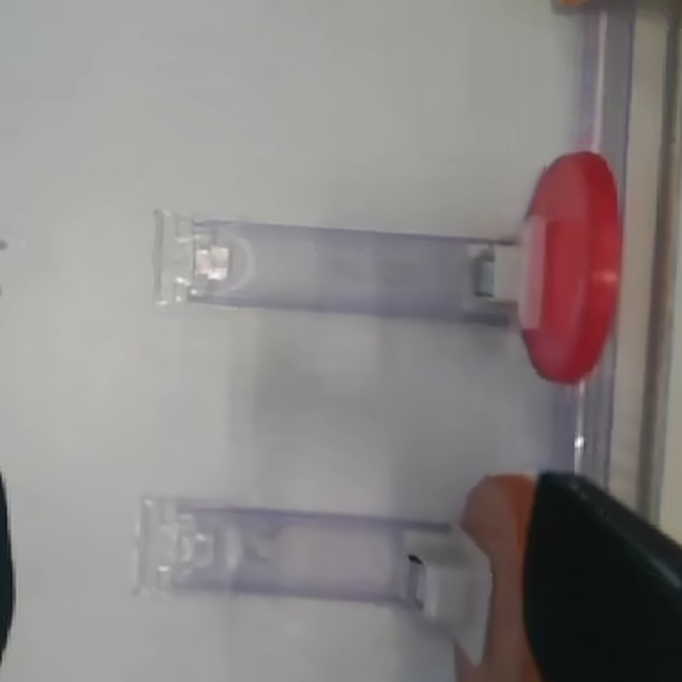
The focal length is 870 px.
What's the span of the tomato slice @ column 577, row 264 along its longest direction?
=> 8.0 centimetres
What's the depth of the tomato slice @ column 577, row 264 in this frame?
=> 29.3 centimetres
